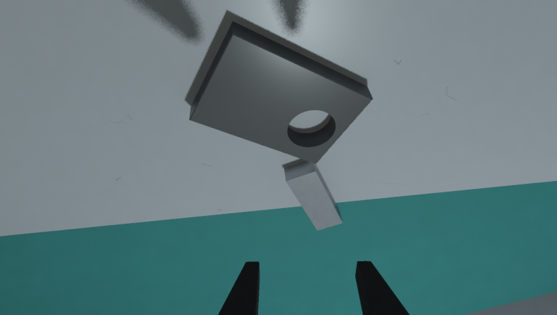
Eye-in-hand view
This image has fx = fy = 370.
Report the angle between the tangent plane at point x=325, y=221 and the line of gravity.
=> 90°
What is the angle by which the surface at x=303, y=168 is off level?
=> 90°
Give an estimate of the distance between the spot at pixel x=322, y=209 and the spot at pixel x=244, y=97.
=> 12 centimetres
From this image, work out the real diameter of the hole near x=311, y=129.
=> 3 centimetres
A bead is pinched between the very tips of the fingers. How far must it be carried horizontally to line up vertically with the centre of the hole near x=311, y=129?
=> 2 centimetres
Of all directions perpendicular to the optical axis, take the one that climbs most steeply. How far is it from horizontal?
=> 46°
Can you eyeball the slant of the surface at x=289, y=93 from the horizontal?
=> 0°
